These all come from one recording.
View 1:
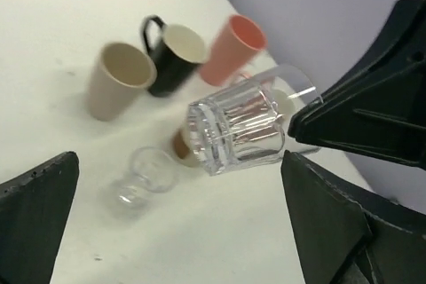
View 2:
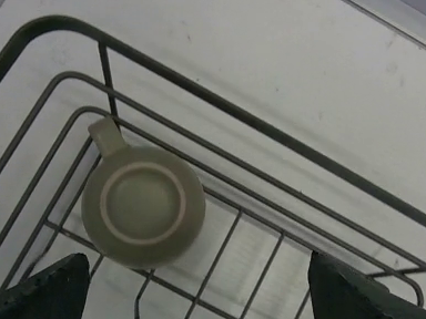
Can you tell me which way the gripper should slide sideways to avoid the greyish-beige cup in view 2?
right
